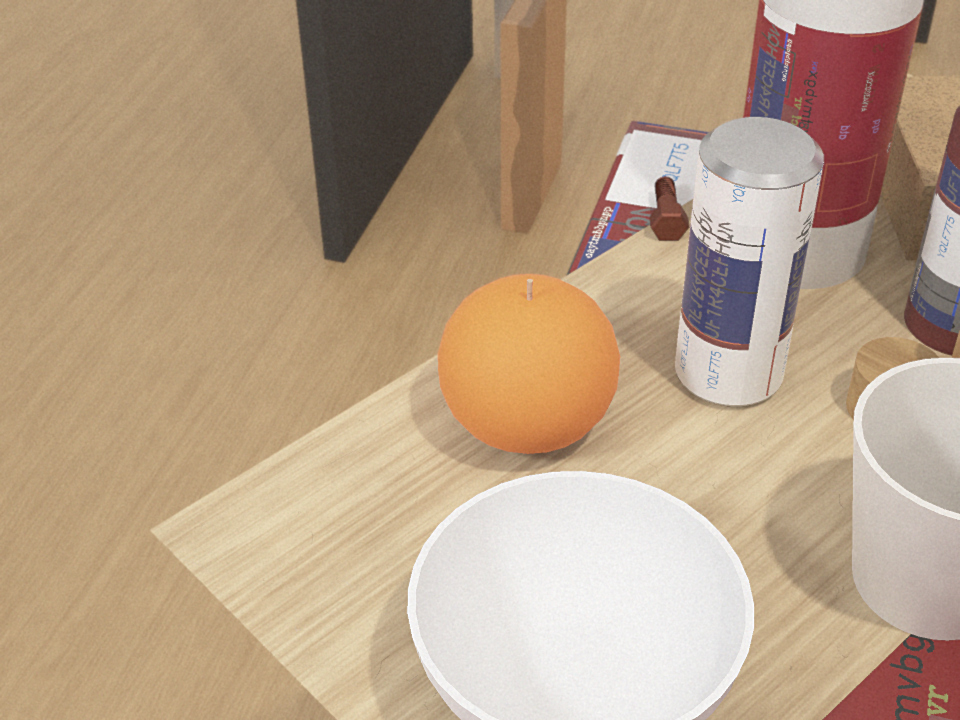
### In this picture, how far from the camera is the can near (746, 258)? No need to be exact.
60 cm

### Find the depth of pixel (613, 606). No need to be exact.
56 cm

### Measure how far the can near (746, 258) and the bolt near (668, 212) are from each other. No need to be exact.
16 cm

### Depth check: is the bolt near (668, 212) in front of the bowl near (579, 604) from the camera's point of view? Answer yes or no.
No

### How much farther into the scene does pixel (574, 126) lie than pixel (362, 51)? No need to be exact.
40 cm

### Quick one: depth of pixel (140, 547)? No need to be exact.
175 cm

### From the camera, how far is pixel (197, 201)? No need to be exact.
231 cm

